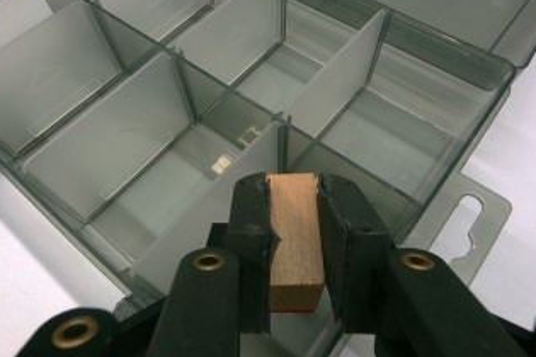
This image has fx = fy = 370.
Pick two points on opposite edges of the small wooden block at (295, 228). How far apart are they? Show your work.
Physical span ≈ 3.6 cm
Opposite edges: (294, 173), (298, 311)
Span in pixels = sqrt((298 - 294)^2 + (311 - 173)^2) = 138 px
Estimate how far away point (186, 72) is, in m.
0.131
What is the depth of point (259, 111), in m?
0.117
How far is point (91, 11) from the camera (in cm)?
14.7
